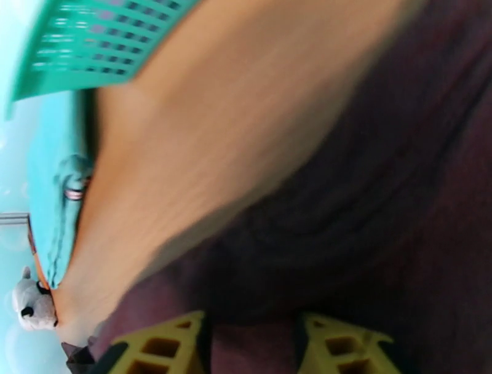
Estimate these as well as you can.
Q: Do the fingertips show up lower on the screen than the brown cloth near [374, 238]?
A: Yes.
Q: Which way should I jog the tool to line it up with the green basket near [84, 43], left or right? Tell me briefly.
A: Going by the photo, left.
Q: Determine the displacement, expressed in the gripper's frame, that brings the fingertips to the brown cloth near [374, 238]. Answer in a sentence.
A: In the gripper's frame, the offset from the fingertips to the brown cloth near [374, 238] is 0.041 meters right, 0.032 meters up and 0.010 meters forward.
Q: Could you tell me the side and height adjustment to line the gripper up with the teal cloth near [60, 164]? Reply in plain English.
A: Needs 0.172 meters left and 0.027 meters up to point at the teal cloth near [60, 164].
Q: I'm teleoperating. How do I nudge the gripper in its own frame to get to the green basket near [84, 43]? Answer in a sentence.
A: The fingertips will meet the green basket near [84, 43] after a gripper-frame move of 0.103 meters left, 0.116 meters up and 0.078 meters forward.
